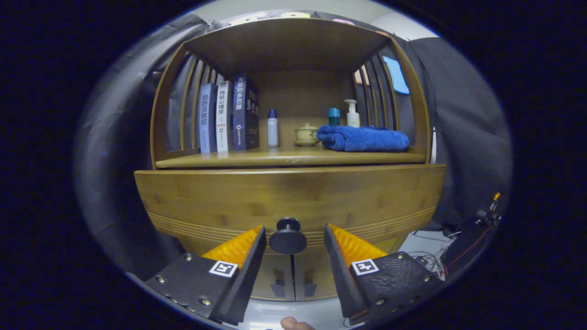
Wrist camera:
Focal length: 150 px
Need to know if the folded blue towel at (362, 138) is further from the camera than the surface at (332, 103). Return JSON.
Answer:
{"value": false}
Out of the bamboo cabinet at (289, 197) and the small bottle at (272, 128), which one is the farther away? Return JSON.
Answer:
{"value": "small bottle"}
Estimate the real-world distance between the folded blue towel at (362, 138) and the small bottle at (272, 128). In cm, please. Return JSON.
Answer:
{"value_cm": 29.0}
